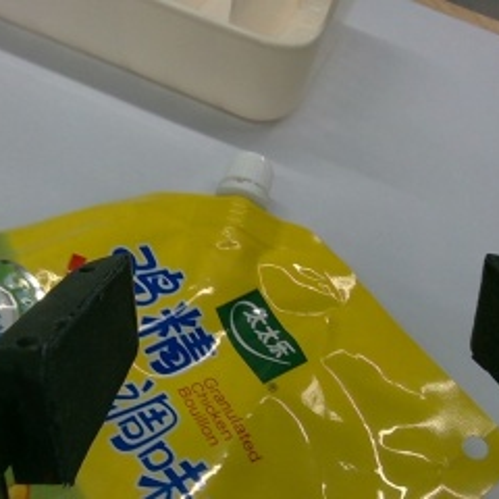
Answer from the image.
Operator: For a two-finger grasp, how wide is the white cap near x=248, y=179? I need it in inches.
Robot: around 0.7 inches
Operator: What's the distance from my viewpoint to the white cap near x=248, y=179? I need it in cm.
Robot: around 17.6 centimeters
